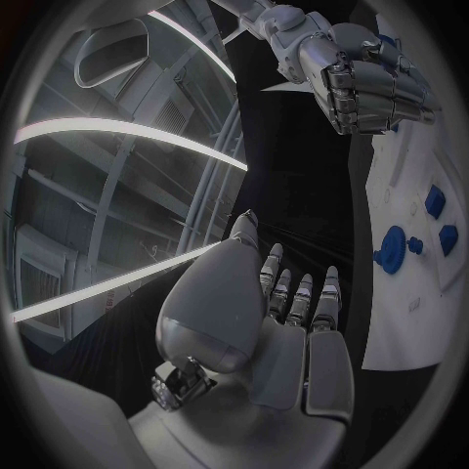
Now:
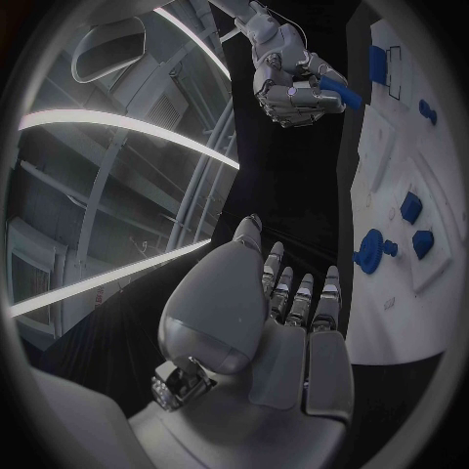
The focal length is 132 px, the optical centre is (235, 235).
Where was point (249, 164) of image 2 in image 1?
[256, 165]
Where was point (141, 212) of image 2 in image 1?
[150, 217]
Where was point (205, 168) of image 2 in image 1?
[213, 171]
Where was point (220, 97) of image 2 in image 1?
[225, 99]
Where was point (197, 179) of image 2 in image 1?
[206, 182]
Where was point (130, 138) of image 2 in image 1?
[138, 144]
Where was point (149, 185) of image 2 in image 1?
[158, 190]
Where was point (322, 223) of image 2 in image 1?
[334, 222]
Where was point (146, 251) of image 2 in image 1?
[156, 255]
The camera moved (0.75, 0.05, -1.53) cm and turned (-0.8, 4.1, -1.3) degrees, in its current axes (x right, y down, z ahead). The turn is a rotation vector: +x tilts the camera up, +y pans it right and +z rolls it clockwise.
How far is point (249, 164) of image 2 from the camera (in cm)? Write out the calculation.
Same point in image 1: (256, 165)
Lens distortion: too large to triangulate
Depth by eye ≈ 164.1 cm
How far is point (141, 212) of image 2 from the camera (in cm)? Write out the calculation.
Same point in image 1: (150, 217)
Lens distortion: too large to triangulate
Depth by eye ≈ 181.1 cm
